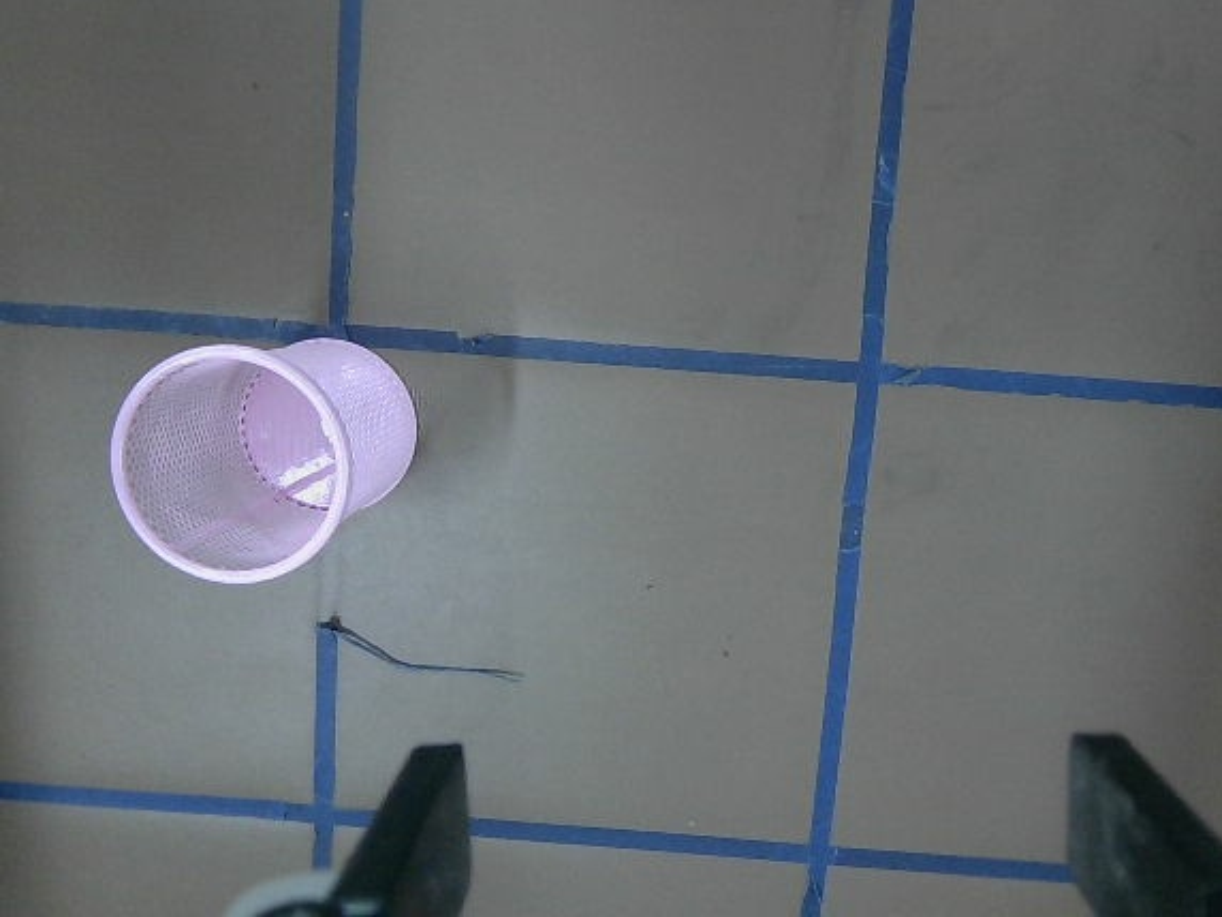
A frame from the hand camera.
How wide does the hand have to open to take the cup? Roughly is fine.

12 centimetres

